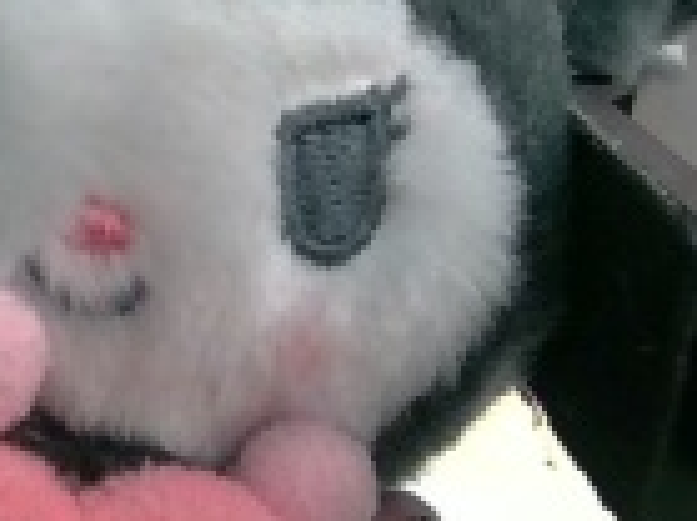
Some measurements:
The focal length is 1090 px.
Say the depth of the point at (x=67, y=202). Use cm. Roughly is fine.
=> About 8 centimeters.
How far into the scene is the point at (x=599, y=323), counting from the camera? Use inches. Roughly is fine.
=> The depth is 4 inches.
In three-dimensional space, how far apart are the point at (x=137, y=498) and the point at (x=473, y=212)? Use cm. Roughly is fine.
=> About 3 centimeters apart.
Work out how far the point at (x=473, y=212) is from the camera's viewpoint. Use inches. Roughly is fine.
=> Maybe 4 inches.
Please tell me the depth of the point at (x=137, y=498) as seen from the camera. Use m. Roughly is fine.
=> Estimated at 0.08 meters.
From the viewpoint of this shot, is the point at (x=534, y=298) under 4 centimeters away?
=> Nope
